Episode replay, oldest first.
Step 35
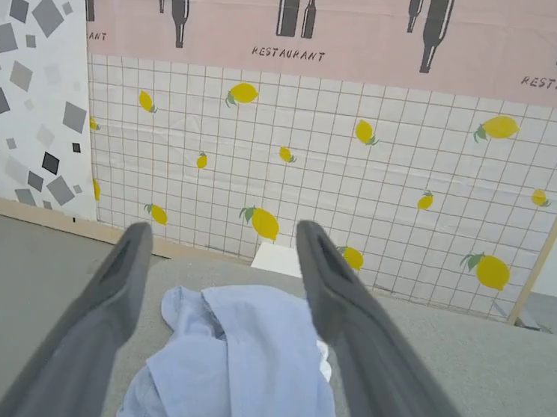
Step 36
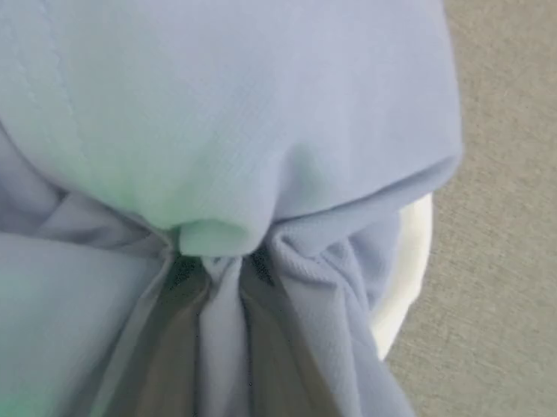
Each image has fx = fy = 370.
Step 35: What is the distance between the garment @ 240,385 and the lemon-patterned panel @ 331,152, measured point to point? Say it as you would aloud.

Seventy-seven centimetres.

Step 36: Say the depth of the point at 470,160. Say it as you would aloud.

Sixteen centimetres.

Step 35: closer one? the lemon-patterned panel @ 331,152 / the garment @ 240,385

The garment.

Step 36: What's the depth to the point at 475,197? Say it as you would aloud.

Sixteen centimetres.

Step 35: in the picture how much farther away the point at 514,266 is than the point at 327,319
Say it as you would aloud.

Ninety-three centimetres.

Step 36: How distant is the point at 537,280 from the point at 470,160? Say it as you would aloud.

Six centimetres.

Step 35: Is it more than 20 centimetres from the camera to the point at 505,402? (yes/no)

Yes.

